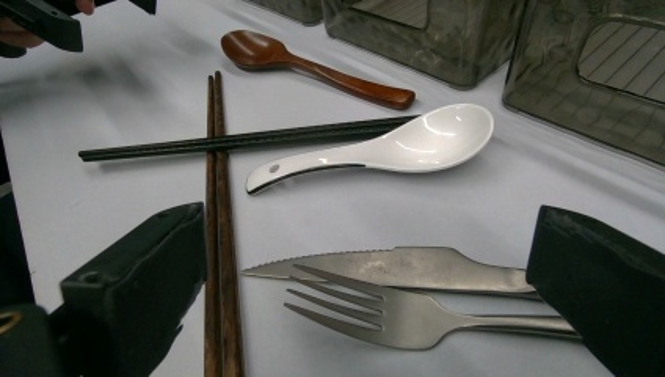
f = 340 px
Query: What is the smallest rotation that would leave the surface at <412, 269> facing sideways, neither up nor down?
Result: 88 degrees
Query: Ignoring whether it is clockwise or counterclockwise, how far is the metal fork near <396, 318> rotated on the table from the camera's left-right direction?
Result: 16 degrees
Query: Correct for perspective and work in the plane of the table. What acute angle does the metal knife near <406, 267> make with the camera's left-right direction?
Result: 9 degrees
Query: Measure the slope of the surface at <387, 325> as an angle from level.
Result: 2 degrees
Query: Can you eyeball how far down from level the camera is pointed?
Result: 48 degrees
